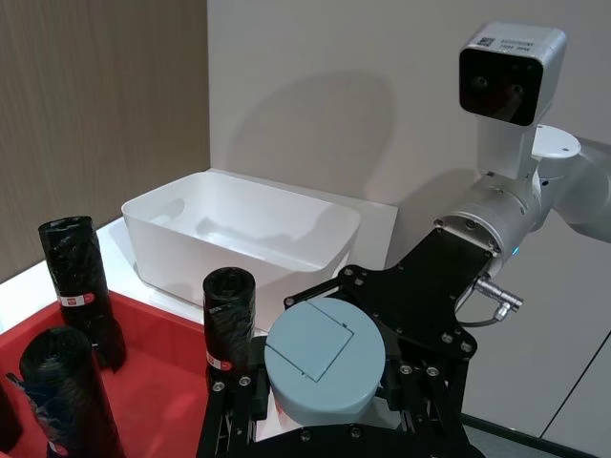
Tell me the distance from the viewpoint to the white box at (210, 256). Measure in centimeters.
45.6 centimetres
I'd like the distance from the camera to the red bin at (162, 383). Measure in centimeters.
39.2 centimetres
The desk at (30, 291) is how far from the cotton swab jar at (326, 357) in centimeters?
52.5 centimetres
